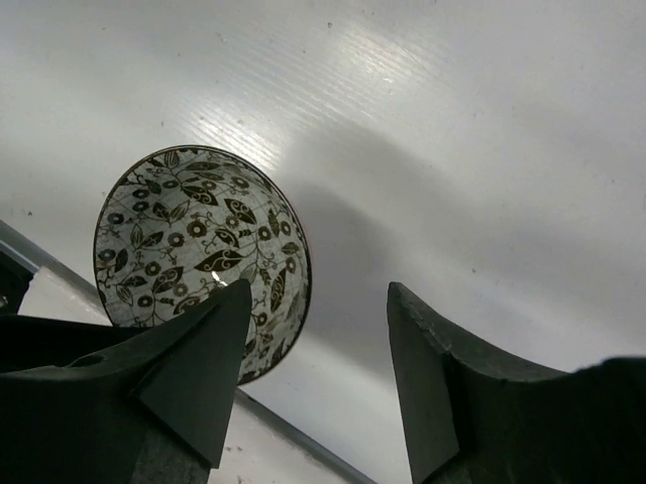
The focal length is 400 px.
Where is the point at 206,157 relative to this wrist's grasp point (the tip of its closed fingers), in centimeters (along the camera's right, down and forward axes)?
(-5.3, -5.7, 3.5)

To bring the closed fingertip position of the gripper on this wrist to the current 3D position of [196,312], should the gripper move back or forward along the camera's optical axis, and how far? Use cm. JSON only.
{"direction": "back", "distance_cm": 4.0}

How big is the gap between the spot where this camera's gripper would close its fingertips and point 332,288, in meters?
0.144

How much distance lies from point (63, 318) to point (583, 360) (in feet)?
1.389

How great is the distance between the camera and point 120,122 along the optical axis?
0.302 metres

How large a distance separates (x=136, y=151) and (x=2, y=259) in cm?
17.9

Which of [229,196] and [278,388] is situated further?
[278,388]

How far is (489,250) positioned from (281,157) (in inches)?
6.02

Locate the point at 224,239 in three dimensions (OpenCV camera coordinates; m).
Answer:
(-0.059, 0.000, 0.219)

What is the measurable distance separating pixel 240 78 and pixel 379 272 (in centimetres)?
16.5

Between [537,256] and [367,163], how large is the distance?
0.123 m

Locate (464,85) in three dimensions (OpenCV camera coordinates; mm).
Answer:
(80, -93, 237)

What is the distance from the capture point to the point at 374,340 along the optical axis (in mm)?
294

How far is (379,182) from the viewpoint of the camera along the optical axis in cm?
26.4

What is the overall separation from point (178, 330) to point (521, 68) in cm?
23.1

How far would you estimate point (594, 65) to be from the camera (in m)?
0.218

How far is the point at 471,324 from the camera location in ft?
0.895

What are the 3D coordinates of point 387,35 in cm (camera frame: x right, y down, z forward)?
(3.4, -12.5, 24.1)

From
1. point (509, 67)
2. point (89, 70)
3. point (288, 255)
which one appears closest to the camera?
point (288, 255)

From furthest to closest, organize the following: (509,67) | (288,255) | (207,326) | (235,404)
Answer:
1. (235,404)
2. (509,67)
3. (288,255)
4. (207,326)

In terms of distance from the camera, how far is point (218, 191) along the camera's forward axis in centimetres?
20.8

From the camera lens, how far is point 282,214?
0.625 ft

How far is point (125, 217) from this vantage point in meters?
0.201

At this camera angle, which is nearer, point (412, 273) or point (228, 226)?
point (228, 226)

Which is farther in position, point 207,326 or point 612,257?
point 612,257

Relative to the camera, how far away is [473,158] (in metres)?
0.246

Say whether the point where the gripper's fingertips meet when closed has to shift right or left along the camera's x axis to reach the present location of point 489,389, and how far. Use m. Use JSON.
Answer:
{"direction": "right", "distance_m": 0.025}
